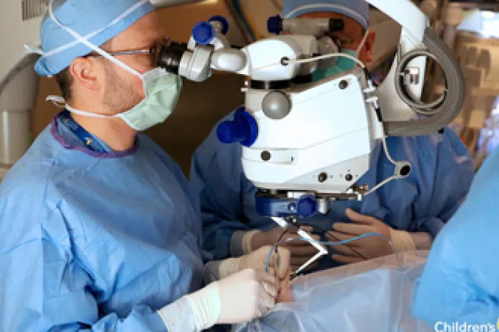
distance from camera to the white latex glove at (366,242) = 2.2 m
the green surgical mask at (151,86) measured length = 0.3 m
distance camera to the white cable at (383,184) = 2.0 m
